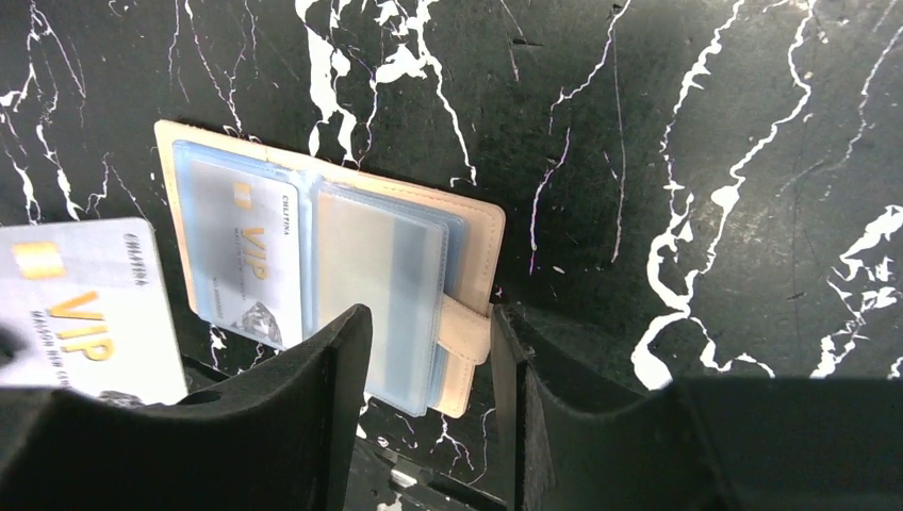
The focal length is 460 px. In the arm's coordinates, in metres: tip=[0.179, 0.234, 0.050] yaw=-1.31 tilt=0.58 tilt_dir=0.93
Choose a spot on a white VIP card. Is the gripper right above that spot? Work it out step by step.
White VIP card: at (85, 319)
Spot straight below the gripper: (460, 276)
Offset right in the picture ~ -0.092 m
Offset up in the picture ~ 0.005 m, ignoring height (the point only appears below the landing spot because of the viewpoint)
Picture right, in the arm's axes = (cos(yaw), sin(yaw)) = (cos(-1.31), sin(-1.31)) = (0.258, -0.966)
Picture up, in the arm's axes = (-sin(yaw), cos(yaw)) = (0.966, 0.258)
Move = offset right * picture right + offset up * picture up = -0.092 * (0.258, -0.966) + 0.005 * (0.966, 0.258) = (-0.019, 0.090) m
New position = tip + move = (0.179, 0.234) + (-0.019, 0.090) = (0.160, 0.324) m
Length of the move = sqrt((-0.019)**2 + 0.090**2) = 0.092 m
Lined up (within 0.02 m)? 0.092 >= 0.02, so no
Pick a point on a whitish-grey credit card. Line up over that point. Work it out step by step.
Whitish-grey credit card: at (236, 194)
Spot straight below the gripper: (460, 276)
Offset right in the picture ~ -0.100 m
Offset up in the picture ~ 0.022 m
Picture right, in the arm's axes = (cos(yaw), sin(yaw)) = (cos(-1.31), sin(-1.31)) = (0.258, -0.966)
Picture up, in the arm's axes = (-sin(yaw), cos(yaw)) = (0.966, 0.258)
Move = offset right * picture right + offset up * picture up = -0.100 * (0.258, -0.966) + 0.022 * (0.966, 0.258) = (-0.005, 0.102) m
New position = tip + move = (0.179, 0.234) + (-0.005, 0.102) = (0.174, 0.336) m
Length of the move = sqrt((-0.005)**2 + 0.102**2) = 0.102 m
Lined up before moving (within 0.02 m)? 0.102 >= 0.02, so no
